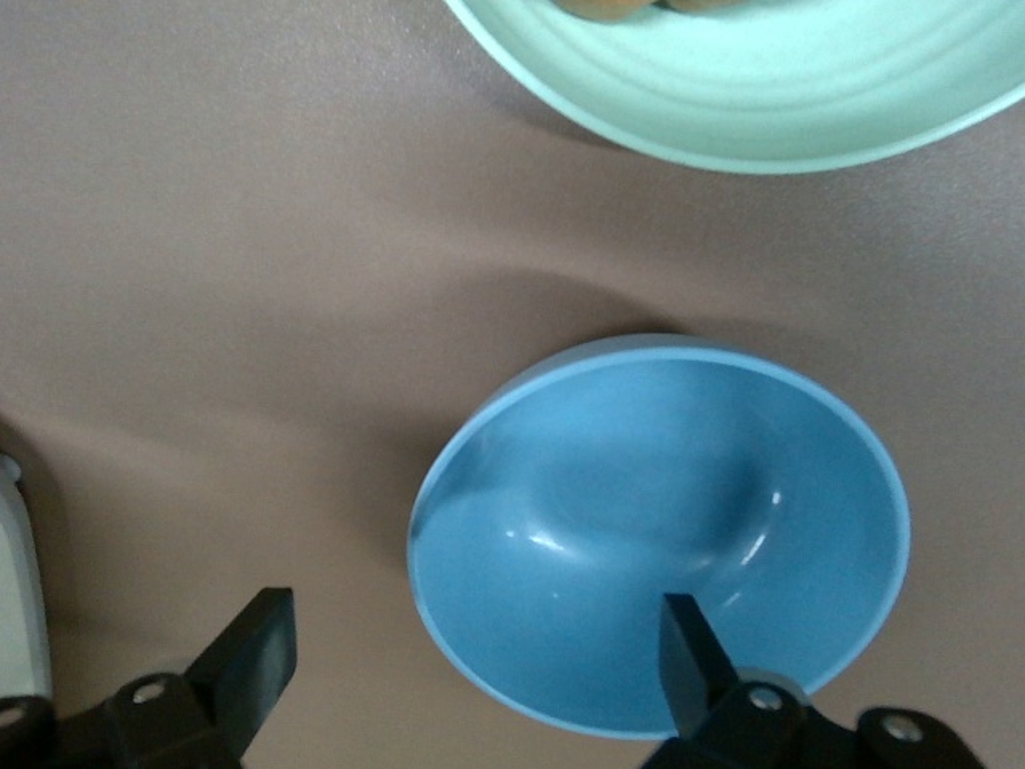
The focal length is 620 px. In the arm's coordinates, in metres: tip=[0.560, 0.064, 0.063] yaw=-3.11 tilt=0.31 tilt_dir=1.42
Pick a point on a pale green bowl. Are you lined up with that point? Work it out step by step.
Pale green bowl: at (756, 87)
Spot straight below the gripper: (494, 524)
Error right in the picture ~ 0.072 m
Error up in the picture ~ 0.131 m
Picture right, in the arm's axes = (cos(yaw), sin(yaw)) = (cos(-3.11), sin(-3.11)) = (-1.000, -0.032)
Picture up, in the arm's axes = (-sin(yaw), cos(yaw)) = (0.032, -1.000)
Move = error right * picture right + error up * picture up = 0.072 * (-1.000, -0.032) + 0.131 * (0.032, -1.000) = (-0.068, -0.133) m
New position = tip + move = (0.560, 0.064) + (-0.068, -0.133) = (0.492, -0.069) m
Distance to move = sqrt((-0.068)**2 + (-0.133)**2) = 0.149 m
Lined up (within 0.02 m)? 0.149 >= 0.02, so no
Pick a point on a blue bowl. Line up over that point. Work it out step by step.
Blue bowl: at (638, 468)
Spot straight below the gripper: (494, 524)
Error right in the picture ~ 0.049 m
Error up in the picture ~ 0.012 m
Picture right, in the arm's axes = (cos(yaw), sin(yaw)) = (cos(-3.11), sin(-3.11)) = (-1.000, -0.032)
Picture up, in the arm's axes = (-sin(yaw), cos(yaw)) = (0.032, -1.000)
Move = error right * picture right + error up * picture up = 0.049 * (-1.000, -0.032) + 0.012 * (0.032, -1.000) = (-0.049, -0.014) m
New position = tip + move = (0.560, 0.064) + (-0.049, -0.014) = (0.511, 0.050) m
Distance to move = sqrt((-0.049)**2 + (-0.014)**2) = 0.051 m
Lined up to begin with (within 0.02 m)? 0.051 >= 0.02, so no
